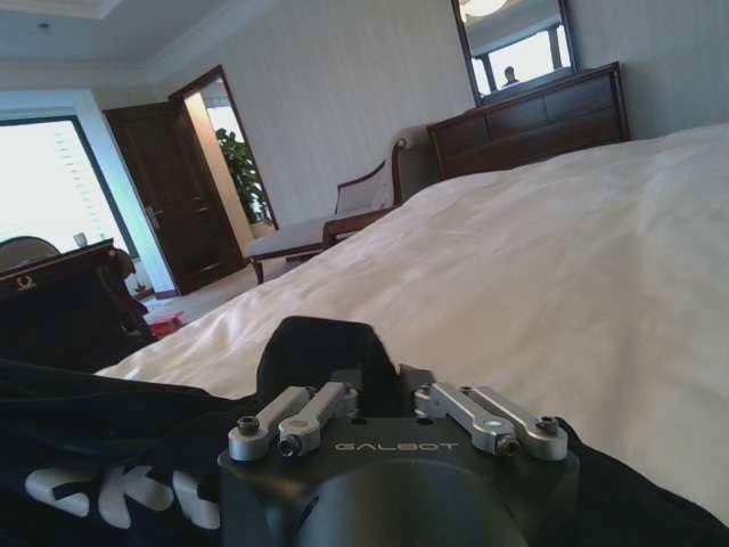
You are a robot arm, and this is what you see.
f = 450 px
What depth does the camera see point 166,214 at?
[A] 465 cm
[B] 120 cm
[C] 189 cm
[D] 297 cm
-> A
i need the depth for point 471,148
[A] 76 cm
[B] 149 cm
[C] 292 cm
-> C
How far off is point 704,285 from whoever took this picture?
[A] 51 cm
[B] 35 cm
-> B
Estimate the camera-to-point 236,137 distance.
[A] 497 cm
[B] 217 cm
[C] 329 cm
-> A
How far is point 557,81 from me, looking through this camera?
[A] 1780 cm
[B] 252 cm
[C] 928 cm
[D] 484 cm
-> B
